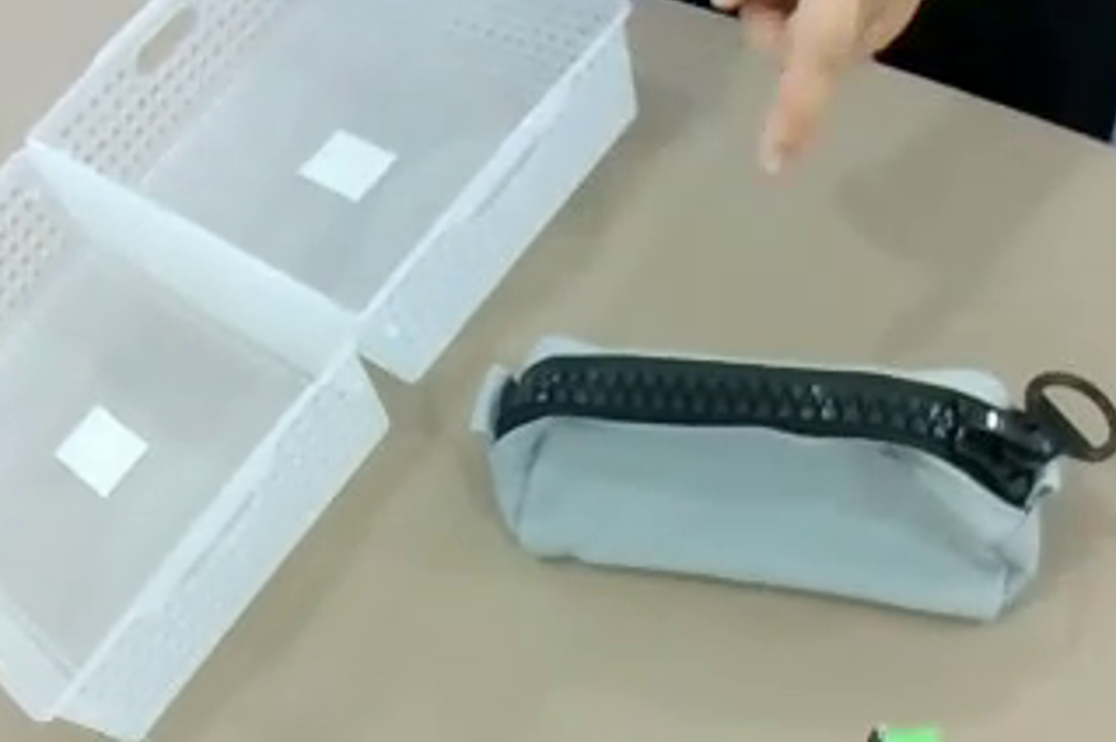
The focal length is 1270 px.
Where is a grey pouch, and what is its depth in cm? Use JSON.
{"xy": [634, 498], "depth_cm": 53.2}
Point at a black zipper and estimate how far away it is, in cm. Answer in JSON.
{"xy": [1002, 446], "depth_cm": 42.3}
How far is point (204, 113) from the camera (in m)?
0.760
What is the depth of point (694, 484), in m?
0.528
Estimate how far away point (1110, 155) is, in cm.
55.5
